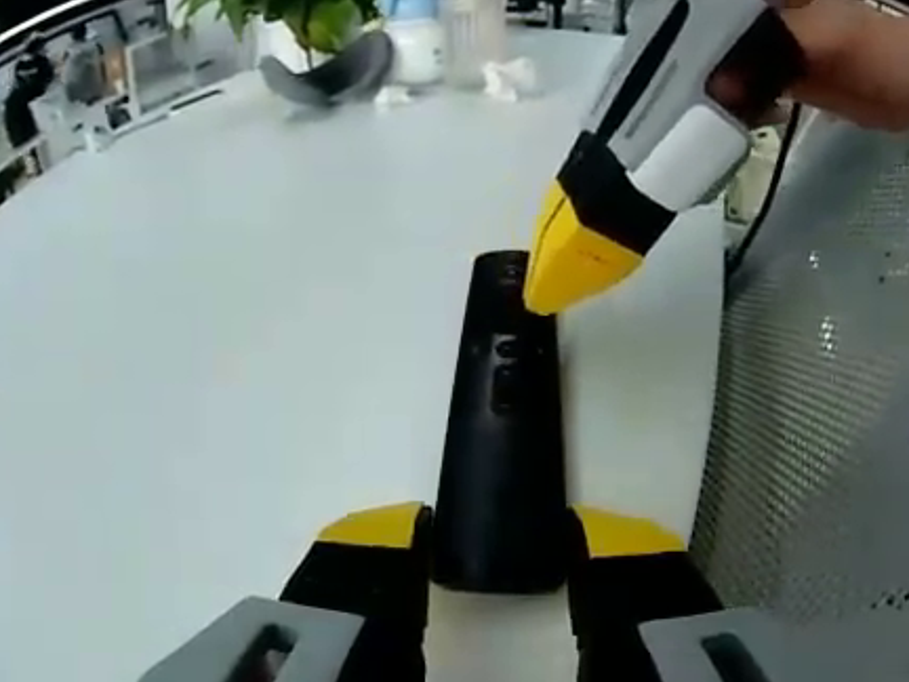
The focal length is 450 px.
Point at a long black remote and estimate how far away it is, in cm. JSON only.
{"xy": [497, 542], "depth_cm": 10.4}
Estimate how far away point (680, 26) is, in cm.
10.7
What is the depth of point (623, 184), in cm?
11.6
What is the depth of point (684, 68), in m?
0.095
